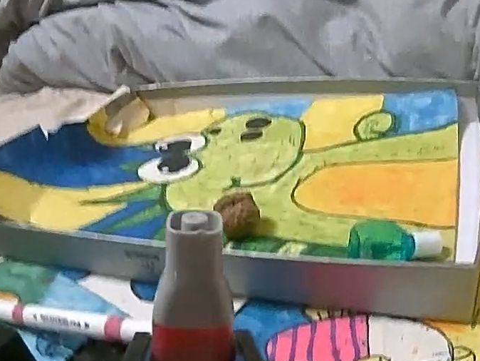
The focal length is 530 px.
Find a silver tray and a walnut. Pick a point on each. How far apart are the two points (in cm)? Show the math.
Silver tray: at (270, 281), depth ≈ 26.7 cm
Walnut: at (239, 215), depth ≈ 33.9 cm
Gap across the image ≈ 3.7 cm
Depth gap = 33.9 - 26.7 = 7.2 cm
Distance = √(gap across the image² + depth gap²) = √(3.7² + 7.2²) = 8.1 cm
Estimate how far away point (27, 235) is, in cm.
34.4
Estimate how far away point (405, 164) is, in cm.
37.6
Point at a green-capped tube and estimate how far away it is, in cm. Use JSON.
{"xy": [394, 242], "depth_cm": 27.1}
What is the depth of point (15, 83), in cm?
76.6
